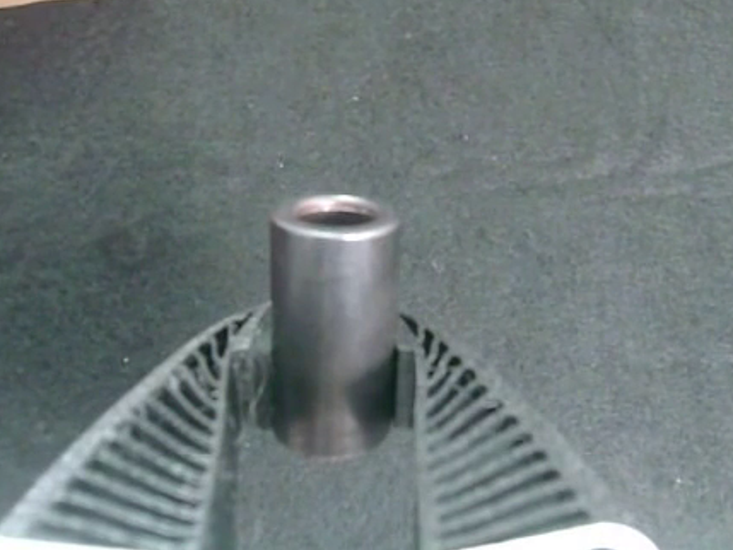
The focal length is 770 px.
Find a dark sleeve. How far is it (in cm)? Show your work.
Pixel: (334, 311)
Opposite edges: (334, 195), (334, 455)
Apparent size = 455 − 195 = 260 px
Physical size ≈ 4.0 cm
Distance = focal length × physical size / apparent size = 770 × 4.0 / 260 = 11.8 cm
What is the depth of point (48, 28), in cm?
22.1
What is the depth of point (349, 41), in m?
0.224
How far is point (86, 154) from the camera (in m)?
0.210
